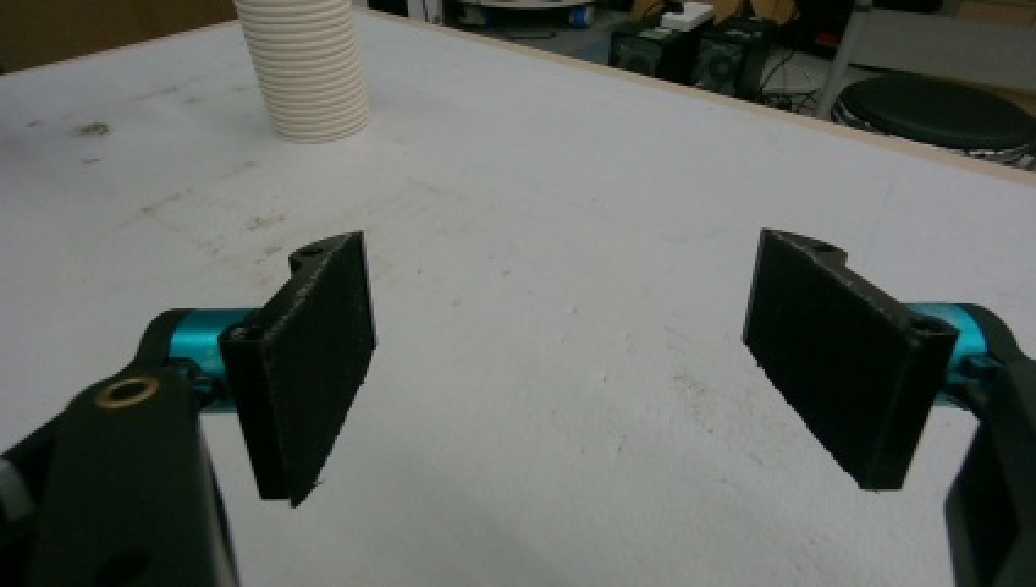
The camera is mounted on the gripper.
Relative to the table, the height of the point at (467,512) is 0.0cm.
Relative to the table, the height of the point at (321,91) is 3.4cm.
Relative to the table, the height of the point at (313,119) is 1.6cm.
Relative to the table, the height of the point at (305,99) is 3.0cm.
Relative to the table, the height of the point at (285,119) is 1.5cm.
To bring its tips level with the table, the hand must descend 9.4cm.
